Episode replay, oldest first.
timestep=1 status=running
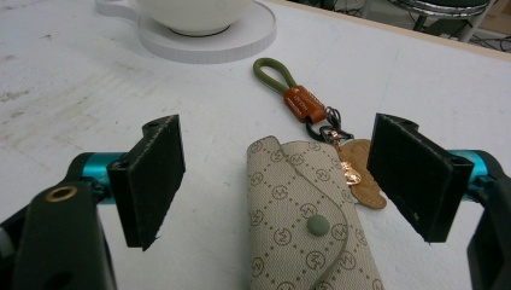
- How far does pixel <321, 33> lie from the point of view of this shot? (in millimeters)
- about 332 millimetres
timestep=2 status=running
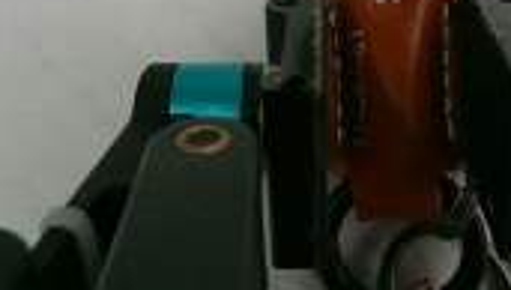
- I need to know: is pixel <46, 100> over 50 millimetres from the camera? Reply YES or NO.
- YES
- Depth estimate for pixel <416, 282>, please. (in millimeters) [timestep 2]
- about 105 millimetres
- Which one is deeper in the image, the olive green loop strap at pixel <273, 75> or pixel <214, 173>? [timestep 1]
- the olive green loop strap at pixel <273, 75>
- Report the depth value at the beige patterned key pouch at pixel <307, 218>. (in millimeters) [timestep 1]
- about 126 millimetres
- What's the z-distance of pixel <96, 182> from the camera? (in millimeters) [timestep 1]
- about 78 millimetres
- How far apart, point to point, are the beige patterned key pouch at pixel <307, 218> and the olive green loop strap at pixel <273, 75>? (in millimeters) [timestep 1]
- about 171 millimetres
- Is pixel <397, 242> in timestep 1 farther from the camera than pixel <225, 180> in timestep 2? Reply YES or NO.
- YES
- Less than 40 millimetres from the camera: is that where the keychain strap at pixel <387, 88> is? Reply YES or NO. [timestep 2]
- NO
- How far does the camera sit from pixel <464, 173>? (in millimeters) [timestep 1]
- about 72 millimetres
